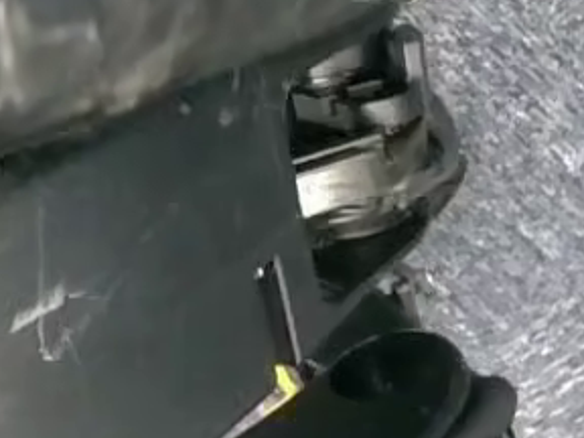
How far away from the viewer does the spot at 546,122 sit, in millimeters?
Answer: 293
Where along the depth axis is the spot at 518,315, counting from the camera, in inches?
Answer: 12.7
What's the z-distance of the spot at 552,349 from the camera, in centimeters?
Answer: 32.4
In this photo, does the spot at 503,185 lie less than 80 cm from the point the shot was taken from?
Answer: Yep.
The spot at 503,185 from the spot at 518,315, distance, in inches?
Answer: 1.9
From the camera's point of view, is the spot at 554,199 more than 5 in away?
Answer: Yep.
